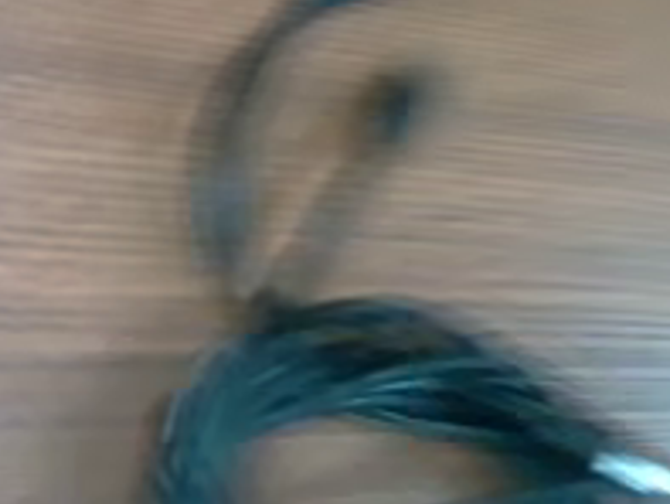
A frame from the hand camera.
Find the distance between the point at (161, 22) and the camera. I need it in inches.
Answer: roughly 9.2 in
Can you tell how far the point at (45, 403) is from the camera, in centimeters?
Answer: roughly 22.1 cm
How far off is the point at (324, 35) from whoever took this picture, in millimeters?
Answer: roughly 244 mm
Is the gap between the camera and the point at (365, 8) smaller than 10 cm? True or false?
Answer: false
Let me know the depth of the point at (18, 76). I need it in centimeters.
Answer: roughly 22.6 cm
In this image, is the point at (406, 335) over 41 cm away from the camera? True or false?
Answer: false
